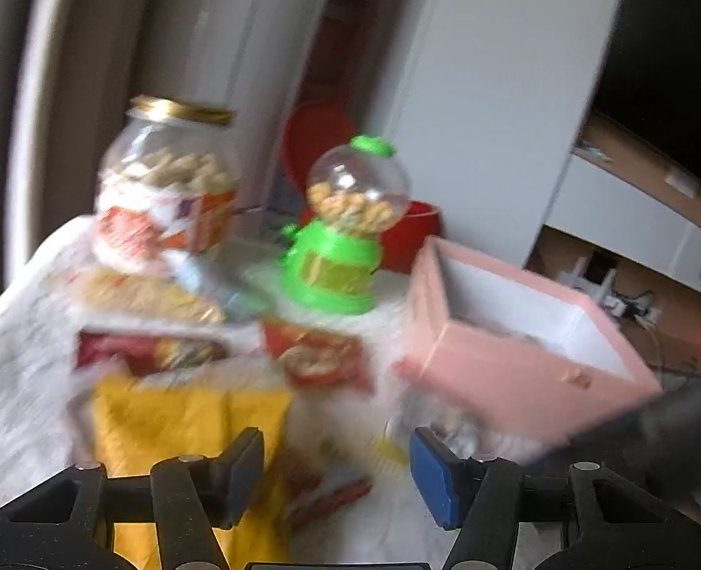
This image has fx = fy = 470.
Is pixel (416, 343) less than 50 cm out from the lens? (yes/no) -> Yes.
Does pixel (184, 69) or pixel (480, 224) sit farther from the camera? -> pixel (480, 224)
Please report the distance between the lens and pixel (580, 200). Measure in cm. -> 107.0
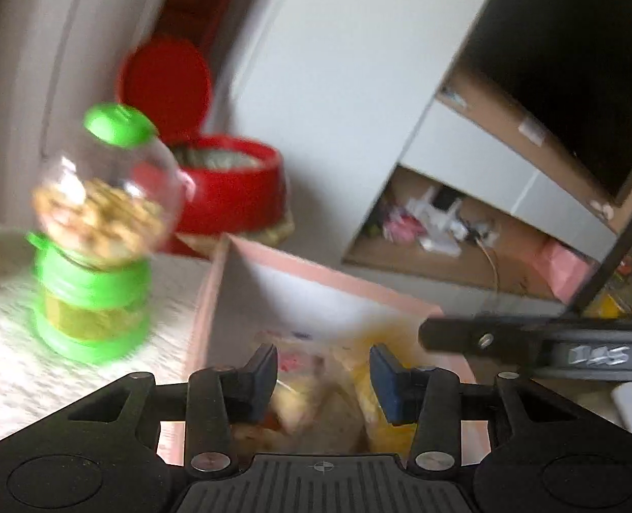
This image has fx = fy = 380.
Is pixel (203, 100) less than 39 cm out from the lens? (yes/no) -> No.
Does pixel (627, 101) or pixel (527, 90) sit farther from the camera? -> pixel (627, 101)
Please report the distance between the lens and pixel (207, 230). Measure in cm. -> 47.1
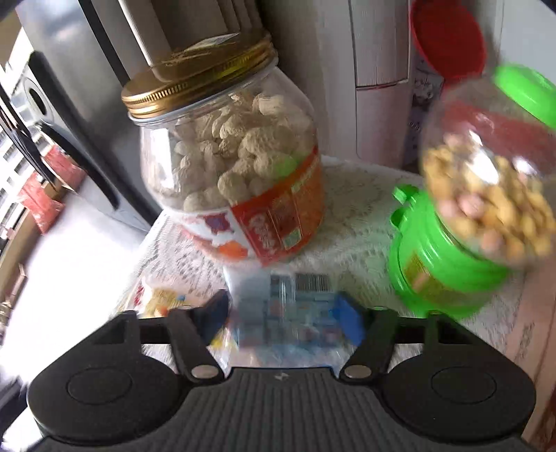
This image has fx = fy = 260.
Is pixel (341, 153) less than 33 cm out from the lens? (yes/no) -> No.
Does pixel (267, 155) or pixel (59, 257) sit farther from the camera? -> pixel (59, 257)
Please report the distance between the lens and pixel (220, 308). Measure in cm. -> 11.4
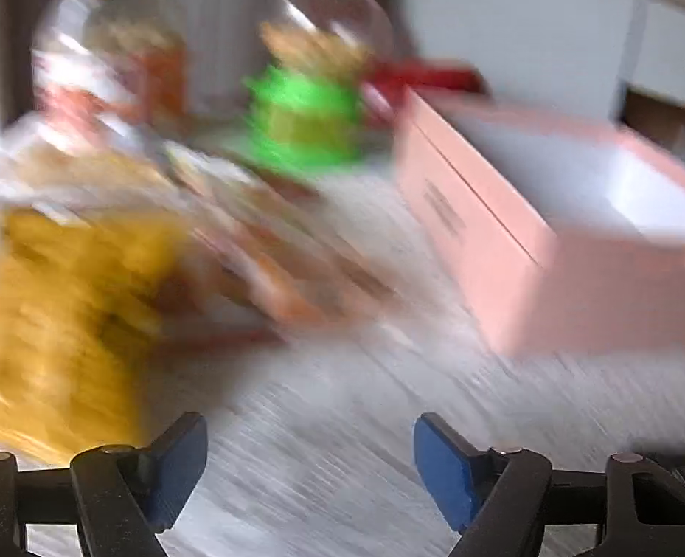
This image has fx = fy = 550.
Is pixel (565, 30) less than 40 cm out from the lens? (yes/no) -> No.
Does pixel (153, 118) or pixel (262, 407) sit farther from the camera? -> pixel (153, 118)
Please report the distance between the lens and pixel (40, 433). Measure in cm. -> 14.6
